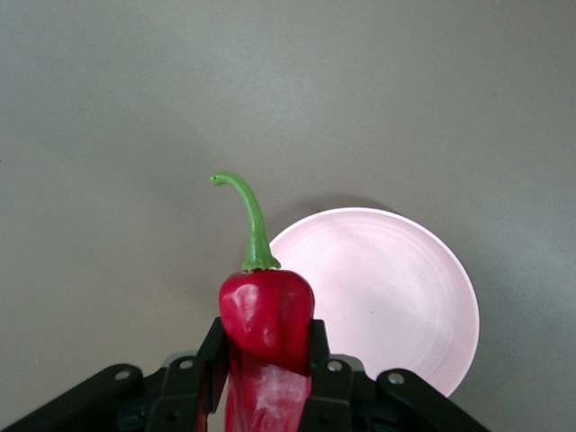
point-to-point distance the brown table cover at pixel column 136, row 134–the round shallow pale pink plate at pixel column 395, row 297 (centimetres) = 28.9
the spot at pixel column 307, row 286 z-depth (centimetres) = 14.6
the spot at pixel column 543, row 153 distance from lens (centimetres) = 27.9
the spot at pixel column 310, row 66 ↔ the shiny red chili pepper at pixel column 265, row 319 distance (centimetres) = 24.0
